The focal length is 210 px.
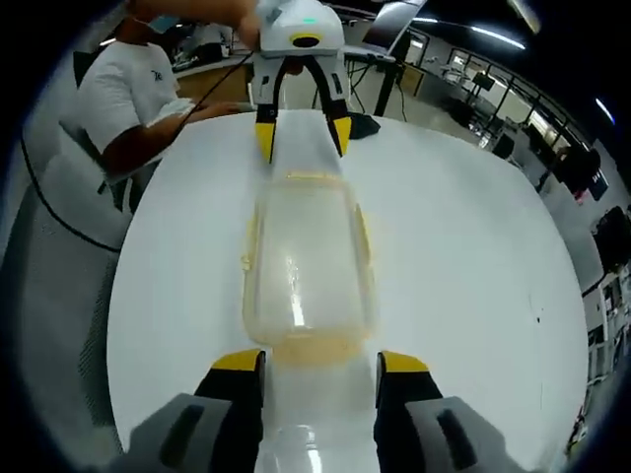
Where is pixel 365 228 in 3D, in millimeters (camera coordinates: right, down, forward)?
(52, -24, 217)

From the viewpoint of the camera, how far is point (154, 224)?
0.631 ft

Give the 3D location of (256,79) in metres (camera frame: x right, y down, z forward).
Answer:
(-0.061, -0.177, 0.153)

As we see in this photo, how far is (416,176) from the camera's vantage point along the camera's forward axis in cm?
28.2

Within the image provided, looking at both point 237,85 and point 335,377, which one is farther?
point 237,85

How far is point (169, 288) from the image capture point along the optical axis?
160 millimetres

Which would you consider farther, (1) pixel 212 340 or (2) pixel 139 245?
(2) pixel 139 245

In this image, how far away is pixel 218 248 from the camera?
0.19 meters

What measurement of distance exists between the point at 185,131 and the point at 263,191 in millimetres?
273

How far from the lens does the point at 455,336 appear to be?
16.3 centimetres

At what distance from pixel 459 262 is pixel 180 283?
0.31 metres

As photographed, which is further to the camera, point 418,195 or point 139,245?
point 418,195

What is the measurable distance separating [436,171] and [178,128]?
2.031ft

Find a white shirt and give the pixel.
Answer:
(128,89)

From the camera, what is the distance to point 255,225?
8.06 inches

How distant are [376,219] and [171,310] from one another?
0.23 meters

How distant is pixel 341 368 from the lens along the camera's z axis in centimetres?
14.5

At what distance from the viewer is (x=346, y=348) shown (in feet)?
0.50
